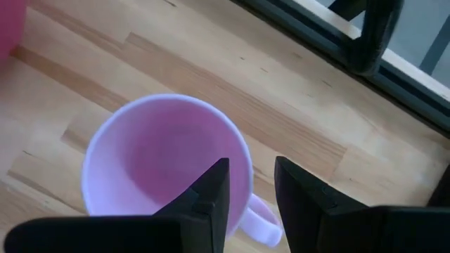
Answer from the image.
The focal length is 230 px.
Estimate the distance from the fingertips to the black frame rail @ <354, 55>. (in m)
Looks like 0.150 metres.
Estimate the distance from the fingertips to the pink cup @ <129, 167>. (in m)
Looks like 0.087 metres.
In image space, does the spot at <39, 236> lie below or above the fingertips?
In the image, the spot at <39, 236> is below the fingertips.
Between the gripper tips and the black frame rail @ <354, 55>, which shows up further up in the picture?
The black frame rail @ <354, 55> is further up in the picture.
